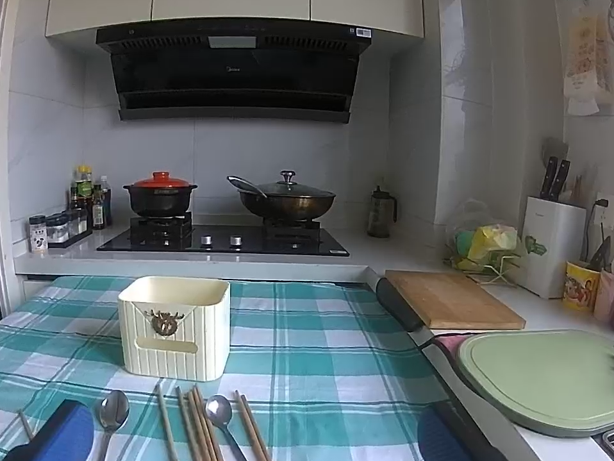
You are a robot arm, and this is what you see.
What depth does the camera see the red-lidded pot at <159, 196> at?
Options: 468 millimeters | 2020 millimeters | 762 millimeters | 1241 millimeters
1241 millimeters
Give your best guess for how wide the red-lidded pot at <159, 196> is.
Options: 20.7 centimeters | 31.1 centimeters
20.7 centimeters
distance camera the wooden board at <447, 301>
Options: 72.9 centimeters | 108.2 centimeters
72.9 centimeters
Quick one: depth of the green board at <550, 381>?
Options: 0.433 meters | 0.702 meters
0.433 meters
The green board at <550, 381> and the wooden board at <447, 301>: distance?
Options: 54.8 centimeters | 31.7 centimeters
31.7 centimeters
